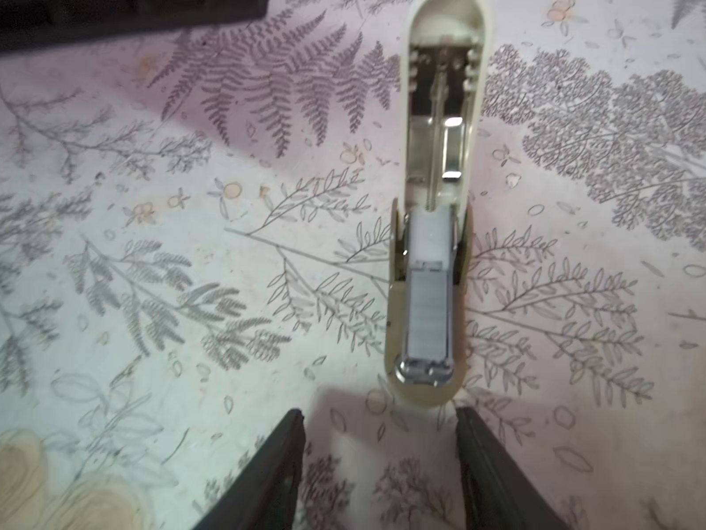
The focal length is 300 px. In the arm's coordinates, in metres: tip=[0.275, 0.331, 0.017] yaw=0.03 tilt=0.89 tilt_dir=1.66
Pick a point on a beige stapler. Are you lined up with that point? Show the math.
Beige stapler: pixel (448, 41)
Going straight down, the gripper lands at: (378, 425)
Gap right in the picture ~ 0.024 m
Gap up in the picture ~ 0.086 m
Picture right, in the arm's axes = (cos(yaw), sin(yaw)) = (cos(0.03), sin(0.03)) = (1.000, 0.030)
Picture up, in the arm's axes = (-sin(yaw), cos(yaw)) = (-0.030, 1.000)
Move = gap right * picture right + gap up * picture up = 0.024 * (1.000, 0.030) + 0.086 * (-0.030, 1.000) = (0.021, 0.087) m
Target = tip + move = (0.275, 0.331) + (0.021, 0.087) = (0.296, 0.418) m
Length of the move = sqrt(0.021**2 + 0.087**2) = 0.089 m
Lined up (within 0.02 m)? 0.089 >= 0.02, so no
